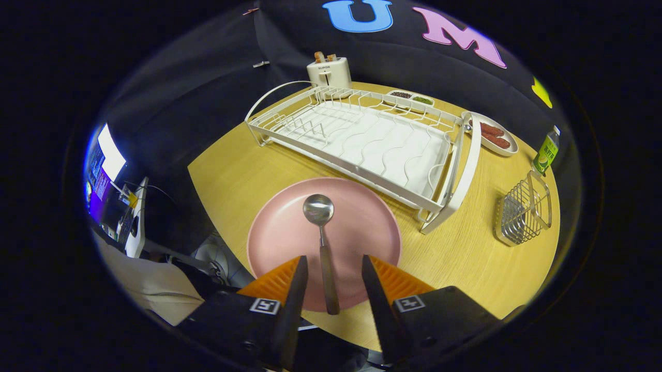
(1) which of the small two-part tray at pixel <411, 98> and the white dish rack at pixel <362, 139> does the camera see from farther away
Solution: the small two-part tray
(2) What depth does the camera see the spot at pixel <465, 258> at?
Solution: 16.1 centimetres
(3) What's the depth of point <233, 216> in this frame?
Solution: 27.0 centimetres
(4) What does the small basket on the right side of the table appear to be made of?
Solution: Metal wire
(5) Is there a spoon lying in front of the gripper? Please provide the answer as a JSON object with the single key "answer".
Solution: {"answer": "yes"}
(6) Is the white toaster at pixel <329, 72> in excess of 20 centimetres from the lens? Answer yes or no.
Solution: yes
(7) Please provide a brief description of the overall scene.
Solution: A wide-angle view shows a two-fingered gripper above a light wooden table that holds a pink plate, a spoon and a white rack. A white toaster, further dishes, a green container and a small basket are arranged around the rack. Dark fabric with large coloured letters hangs in the background.
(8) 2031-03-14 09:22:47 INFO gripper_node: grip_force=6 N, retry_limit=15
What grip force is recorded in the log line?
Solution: 6 N
